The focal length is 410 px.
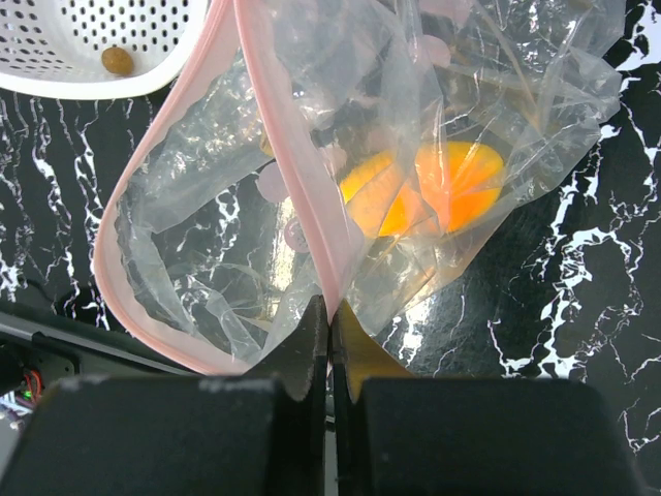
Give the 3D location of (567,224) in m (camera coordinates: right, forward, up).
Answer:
(0.183, 0.315, 0.022)

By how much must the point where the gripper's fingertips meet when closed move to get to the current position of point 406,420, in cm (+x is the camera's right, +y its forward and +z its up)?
(0.7, -11.7, 0.6)

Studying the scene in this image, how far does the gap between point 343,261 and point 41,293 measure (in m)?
0.518

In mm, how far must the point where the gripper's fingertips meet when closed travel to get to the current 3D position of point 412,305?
225

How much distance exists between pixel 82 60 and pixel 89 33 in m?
0.026

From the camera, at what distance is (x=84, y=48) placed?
1.218ft

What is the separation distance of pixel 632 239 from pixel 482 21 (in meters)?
0.210

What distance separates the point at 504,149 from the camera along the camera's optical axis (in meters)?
0.217

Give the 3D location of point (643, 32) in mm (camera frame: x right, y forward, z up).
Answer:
(210, 272, 149)

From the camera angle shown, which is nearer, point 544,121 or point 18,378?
point 544,121

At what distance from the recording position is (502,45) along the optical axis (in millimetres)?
209

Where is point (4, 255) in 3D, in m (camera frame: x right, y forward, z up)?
(-0.395, 0.478, -0.004)

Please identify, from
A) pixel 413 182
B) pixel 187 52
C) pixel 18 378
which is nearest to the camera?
pixel 413 182

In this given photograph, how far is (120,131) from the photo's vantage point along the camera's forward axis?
15.50 inches

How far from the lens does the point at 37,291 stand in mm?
481

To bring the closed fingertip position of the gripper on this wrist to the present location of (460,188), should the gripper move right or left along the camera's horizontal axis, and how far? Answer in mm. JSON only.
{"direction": "right", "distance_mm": 68}

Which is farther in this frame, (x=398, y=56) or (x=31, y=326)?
(x=31, y=326)

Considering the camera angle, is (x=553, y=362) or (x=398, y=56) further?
(x=553, y=362)

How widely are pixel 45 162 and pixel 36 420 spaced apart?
1.632ft

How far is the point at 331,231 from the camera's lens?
0.103 m

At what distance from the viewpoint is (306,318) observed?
0.396 feet

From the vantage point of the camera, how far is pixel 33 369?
506 mm

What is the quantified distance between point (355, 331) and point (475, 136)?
152 millimetres

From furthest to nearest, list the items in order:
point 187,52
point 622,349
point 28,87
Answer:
point 622,349
point 28,87
point 187,52

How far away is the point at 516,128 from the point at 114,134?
0.367m

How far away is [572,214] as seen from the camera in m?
0.312

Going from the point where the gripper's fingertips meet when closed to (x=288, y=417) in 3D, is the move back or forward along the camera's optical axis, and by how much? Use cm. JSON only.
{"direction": "back", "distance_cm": 10.5}
